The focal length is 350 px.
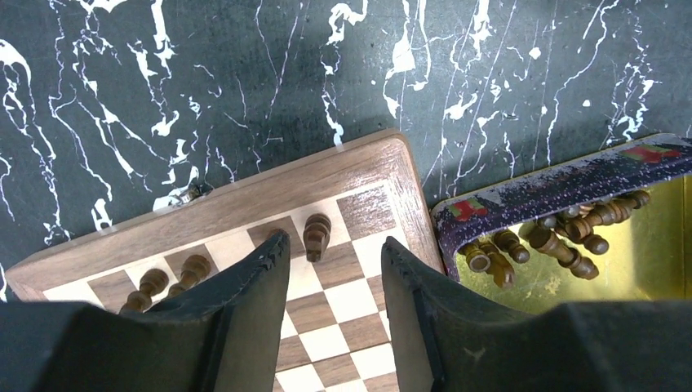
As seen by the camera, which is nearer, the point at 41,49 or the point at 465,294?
the point at 465,294

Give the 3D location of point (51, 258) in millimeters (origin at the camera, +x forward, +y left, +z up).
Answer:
(236, 195, -40)

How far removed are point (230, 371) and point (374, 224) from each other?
0.533 ft

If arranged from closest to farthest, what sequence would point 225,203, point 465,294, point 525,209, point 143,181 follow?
point 465,294 < point 525,209 < point 225,203 < point 143,181

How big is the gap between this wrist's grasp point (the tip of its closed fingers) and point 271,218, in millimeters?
86

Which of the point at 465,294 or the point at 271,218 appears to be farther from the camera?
the point at 271,218

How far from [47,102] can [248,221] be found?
0.15 m

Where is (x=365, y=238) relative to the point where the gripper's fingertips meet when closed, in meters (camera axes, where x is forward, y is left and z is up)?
(0.080, -0.019, -0.008)

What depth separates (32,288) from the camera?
0.799 feet

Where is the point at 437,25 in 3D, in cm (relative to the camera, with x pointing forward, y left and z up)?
(20.7, -5.8, 10.2)

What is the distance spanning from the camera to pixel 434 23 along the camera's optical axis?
0.677 ft

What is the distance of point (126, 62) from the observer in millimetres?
214

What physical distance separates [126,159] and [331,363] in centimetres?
20.7

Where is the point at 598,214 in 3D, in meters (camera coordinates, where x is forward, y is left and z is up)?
(0.225, -0.167, -0.010)

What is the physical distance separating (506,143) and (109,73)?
256mm

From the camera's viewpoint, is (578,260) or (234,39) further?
(578,260)

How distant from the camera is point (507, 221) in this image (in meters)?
0.20

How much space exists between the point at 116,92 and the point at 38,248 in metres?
0.14

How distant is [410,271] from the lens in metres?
0.10

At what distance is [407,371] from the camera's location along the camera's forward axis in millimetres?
94

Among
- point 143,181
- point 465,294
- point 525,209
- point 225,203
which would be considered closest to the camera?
point 465,294

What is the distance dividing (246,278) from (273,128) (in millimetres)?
152

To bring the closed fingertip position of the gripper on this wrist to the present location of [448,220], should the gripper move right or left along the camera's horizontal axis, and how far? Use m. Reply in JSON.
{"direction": "right", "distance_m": 0.070}

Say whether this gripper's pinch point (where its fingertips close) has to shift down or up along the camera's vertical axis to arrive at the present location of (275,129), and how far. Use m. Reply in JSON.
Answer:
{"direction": "up", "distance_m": 0.063}

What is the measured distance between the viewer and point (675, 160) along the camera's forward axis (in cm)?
19.1

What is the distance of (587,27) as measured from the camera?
207 mm

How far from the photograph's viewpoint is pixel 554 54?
21.2cm
